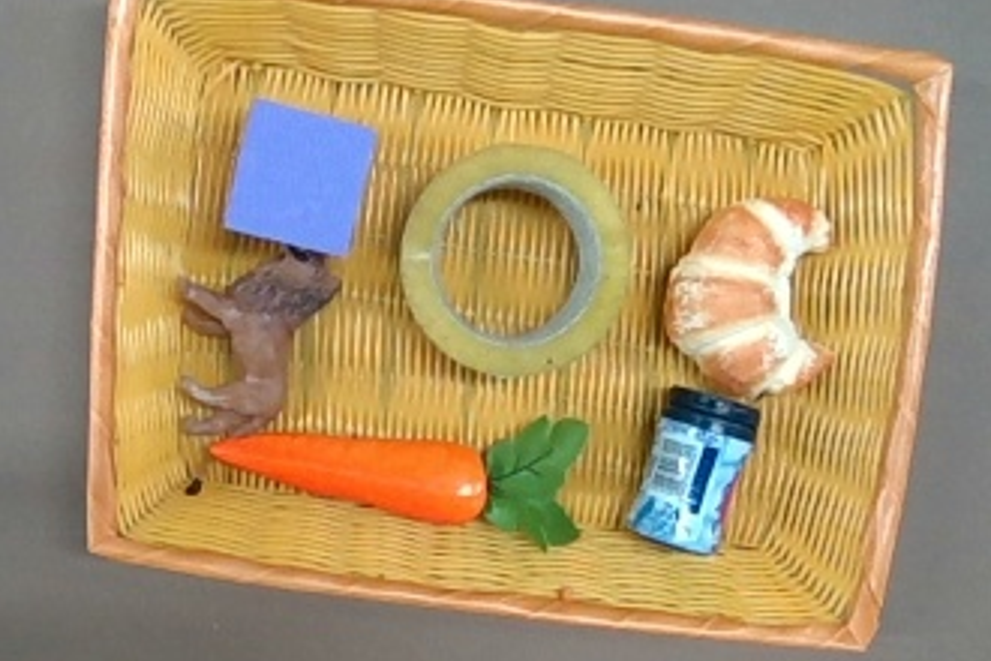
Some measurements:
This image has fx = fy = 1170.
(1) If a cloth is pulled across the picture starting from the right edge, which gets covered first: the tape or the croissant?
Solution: the croissant
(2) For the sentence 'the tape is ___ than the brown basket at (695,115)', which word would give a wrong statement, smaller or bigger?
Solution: bigger
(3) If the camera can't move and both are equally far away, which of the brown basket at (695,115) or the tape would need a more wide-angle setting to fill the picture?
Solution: the brown basket
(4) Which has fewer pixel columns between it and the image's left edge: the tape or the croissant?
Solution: the tape
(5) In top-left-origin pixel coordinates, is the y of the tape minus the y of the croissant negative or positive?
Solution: negative
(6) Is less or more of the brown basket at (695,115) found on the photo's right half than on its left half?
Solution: more
